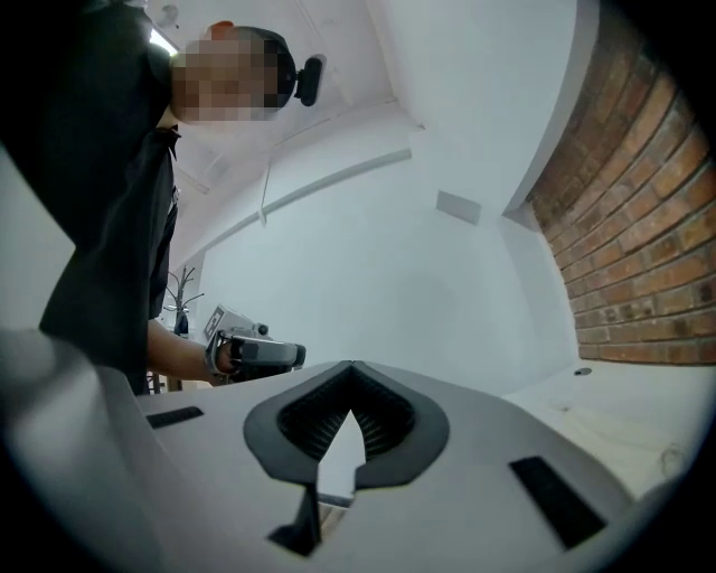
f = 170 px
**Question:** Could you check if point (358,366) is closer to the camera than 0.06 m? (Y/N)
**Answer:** N

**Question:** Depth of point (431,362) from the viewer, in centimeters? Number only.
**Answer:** 66.7

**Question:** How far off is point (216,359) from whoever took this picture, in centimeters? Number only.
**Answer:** 17.0

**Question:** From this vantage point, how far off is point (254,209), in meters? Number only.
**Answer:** 1.267

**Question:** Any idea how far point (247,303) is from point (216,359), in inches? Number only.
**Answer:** 42.3

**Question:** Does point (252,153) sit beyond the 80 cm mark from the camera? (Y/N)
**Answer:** Y

